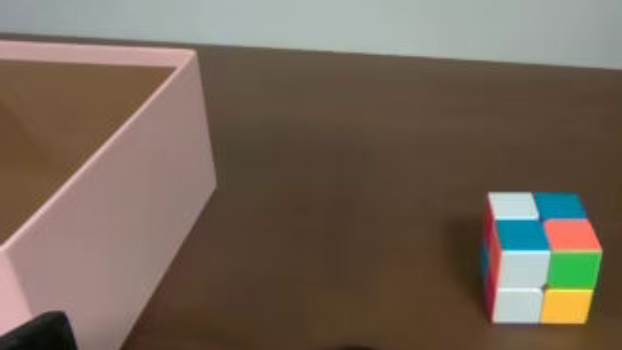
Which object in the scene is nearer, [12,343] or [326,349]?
[12,343]

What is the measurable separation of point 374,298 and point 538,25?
0.364m

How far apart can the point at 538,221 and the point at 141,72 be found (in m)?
0.256

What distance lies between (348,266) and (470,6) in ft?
1.091

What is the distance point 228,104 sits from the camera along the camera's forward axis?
54.9 cm

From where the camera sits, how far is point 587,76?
0.561 metres

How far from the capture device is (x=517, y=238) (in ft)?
0.981

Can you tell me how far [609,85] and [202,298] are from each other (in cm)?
41.9

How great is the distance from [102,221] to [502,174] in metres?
0.276

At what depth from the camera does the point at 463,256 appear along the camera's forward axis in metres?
0.366

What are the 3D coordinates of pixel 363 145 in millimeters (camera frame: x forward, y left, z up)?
(479, -43, 23)

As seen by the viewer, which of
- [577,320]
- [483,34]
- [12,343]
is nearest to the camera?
[12,343]

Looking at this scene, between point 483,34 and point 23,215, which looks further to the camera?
point 483,34

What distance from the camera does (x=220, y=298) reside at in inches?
13.84

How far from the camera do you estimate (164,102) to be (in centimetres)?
34.1

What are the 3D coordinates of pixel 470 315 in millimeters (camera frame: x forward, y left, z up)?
(327, -86, -75)

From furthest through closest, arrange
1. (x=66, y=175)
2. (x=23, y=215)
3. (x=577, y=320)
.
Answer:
1. (x=66, y=175)
2. (x=23, y=215)
3. (x=577, y=320)

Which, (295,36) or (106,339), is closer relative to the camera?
(106,339)

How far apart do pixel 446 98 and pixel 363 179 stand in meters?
0.147

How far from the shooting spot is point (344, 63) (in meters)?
0.610

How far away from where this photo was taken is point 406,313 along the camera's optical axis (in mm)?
332

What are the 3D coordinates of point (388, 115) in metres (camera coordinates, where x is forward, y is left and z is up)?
(0.515, -0.067, 0.051)

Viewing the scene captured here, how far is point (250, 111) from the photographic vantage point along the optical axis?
533 millimetres
